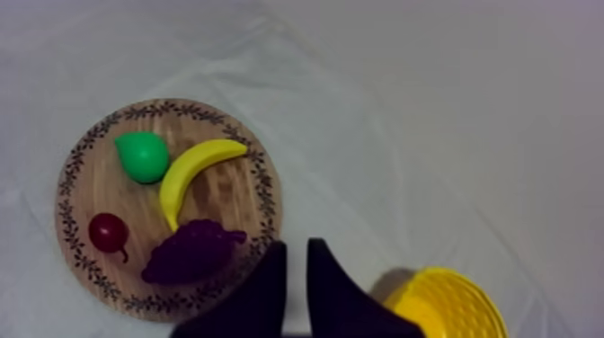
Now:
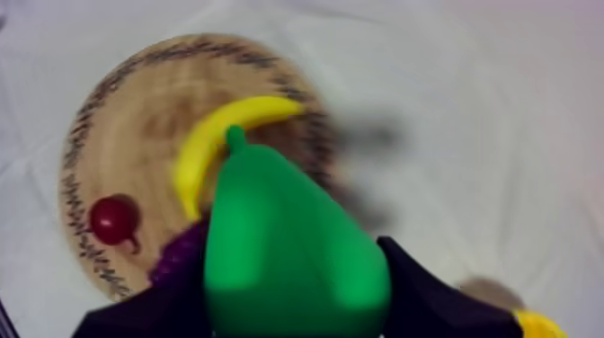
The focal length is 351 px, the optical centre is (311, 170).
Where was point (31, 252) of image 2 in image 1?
[23, 269]
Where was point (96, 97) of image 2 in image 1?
[85, 141]
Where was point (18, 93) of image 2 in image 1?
[10, 135]
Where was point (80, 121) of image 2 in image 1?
[73, 159]
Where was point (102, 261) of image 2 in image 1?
[95, 269]
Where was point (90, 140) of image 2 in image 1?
[81, 174]
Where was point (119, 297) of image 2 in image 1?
[111, 300]
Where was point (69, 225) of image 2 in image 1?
[65, 240]
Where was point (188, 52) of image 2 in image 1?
[158, 111]
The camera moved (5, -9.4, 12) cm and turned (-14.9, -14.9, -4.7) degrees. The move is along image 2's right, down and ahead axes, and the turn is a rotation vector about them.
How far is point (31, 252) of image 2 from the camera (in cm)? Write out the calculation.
In image 1: (23, 269)
Lens distortion: too large to triangulate
Depth ≈ 30.5 cm
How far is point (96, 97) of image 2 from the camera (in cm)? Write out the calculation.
In image 1: (85, 141)
Lens distortion: too large to triangulate
Depth ≈ 33.1 cm
